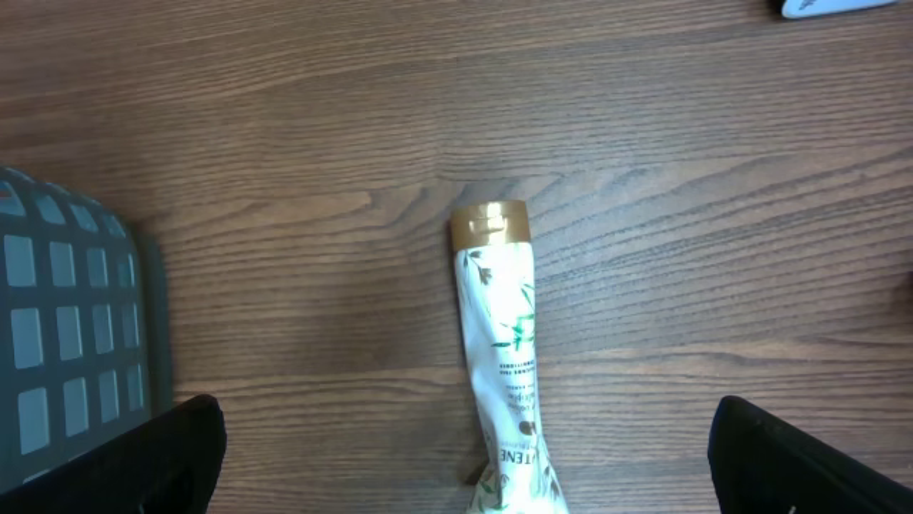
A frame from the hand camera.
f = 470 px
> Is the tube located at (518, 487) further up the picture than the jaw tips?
No
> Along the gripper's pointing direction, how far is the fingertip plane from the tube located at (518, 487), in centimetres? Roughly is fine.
~10 cm
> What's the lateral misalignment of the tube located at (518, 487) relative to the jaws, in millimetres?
Right by 33 mm
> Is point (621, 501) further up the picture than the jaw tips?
No
